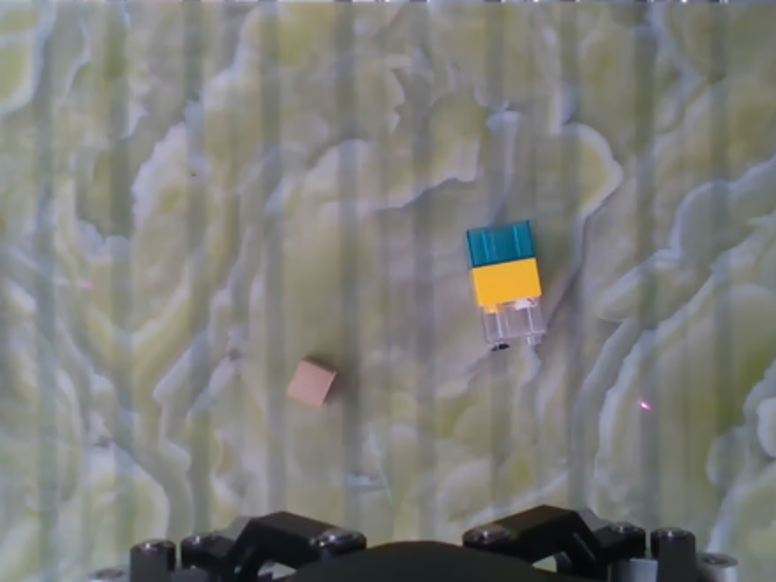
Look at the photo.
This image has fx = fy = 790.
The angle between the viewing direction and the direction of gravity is 2°.
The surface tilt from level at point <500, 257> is 35°.
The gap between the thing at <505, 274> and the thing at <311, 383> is 79 mm.
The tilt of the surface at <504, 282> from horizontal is 2°.
